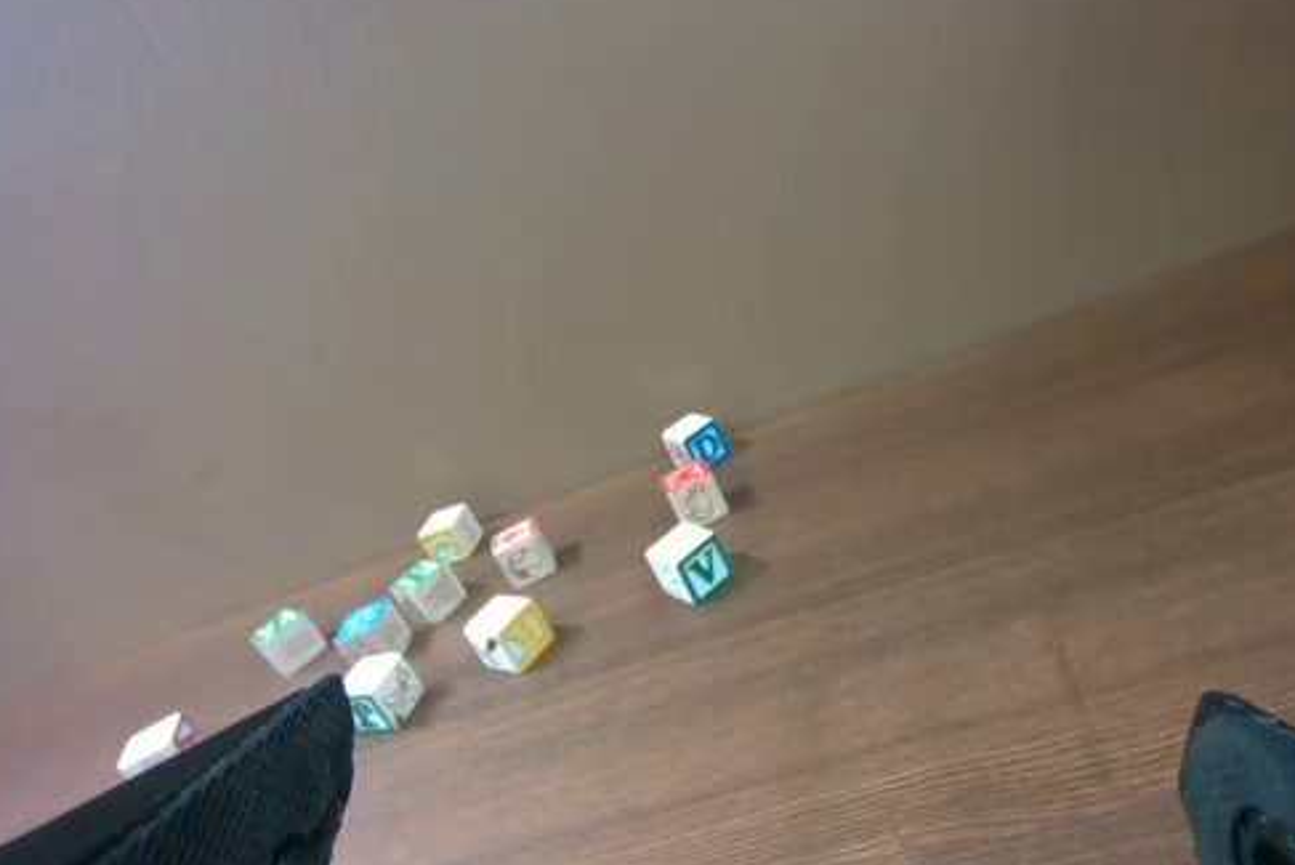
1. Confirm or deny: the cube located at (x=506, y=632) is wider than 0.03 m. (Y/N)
Y
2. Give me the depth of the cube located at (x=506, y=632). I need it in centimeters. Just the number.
46
